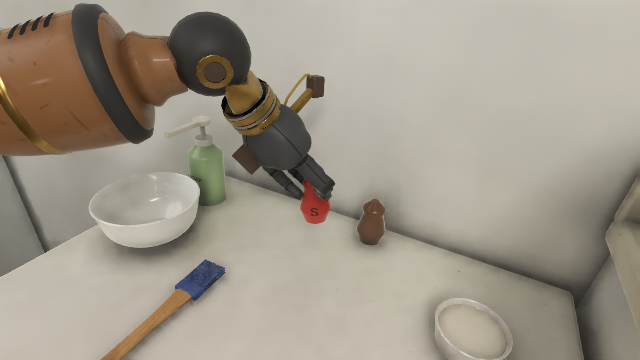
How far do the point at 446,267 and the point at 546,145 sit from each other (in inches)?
8.59

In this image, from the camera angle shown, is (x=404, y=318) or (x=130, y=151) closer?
(x=404, y=318)

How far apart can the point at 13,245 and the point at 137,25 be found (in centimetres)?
117.0

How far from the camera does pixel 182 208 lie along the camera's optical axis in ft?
1.907

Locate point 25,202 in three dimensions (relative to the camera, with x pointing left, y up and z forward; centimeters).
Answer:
(112.4, -8.6, 132.3)

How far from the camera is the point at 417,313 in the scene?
44.8 centimetres

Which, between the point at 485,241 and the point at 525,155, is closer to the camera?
the point at 525,155

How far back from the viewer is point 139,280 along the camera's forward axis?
1.534ft

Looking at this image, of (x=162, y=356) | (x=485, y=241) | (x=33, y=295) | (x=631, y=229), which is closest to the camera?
(x=162, y=356)

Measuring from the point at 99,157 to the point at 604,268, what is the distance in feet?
3.630

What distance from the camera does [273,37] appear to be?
21.75 inches

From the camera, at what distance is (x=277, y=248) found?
0.540m

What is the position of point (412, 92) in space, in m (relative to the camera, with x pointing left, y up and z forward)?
(-0.131, 0.124, 0.490)

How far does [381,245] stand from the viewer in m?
0.561

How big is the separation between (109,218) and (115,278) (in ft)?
0.348

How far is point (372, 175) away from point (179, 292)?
334 millimetres

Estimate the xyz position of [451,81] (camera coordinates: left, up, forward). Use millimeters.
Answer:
(-175, 131, 461)

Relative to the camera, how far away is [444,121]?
48.7 centimetres

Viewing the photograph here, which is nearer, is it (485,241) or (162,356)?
(162,356)

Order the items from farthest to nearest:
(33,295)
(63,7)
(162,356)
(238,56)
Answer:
(63,7)
(33,295)
(162,356)
(238,56)

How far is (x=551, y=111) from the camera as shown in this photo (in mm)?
424

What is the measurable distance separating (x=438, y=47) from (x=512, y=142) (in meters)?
0.159

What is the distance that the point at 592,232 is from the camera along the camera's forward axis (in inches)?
18.11
